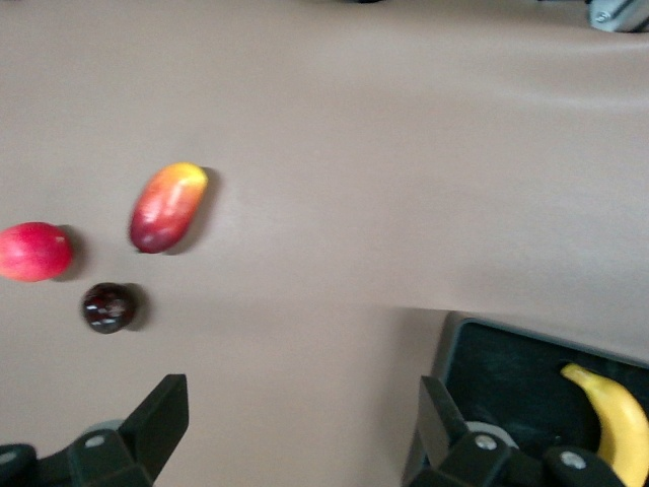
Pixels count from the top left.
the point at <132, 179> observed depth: 51 cm.
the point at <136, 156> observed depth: 50 cm.
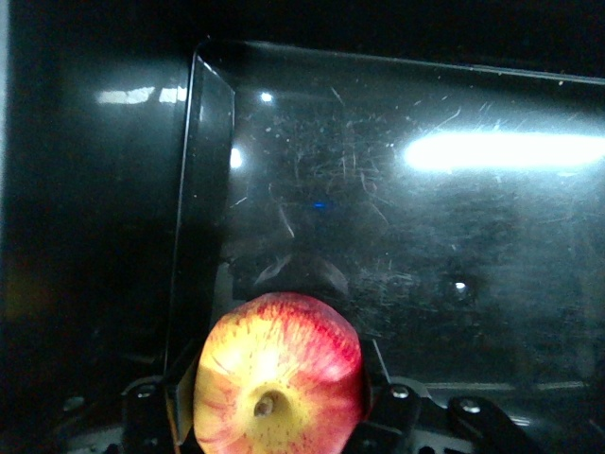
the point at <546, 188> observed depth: 18 cm.
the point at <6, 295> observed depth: 10 cm.
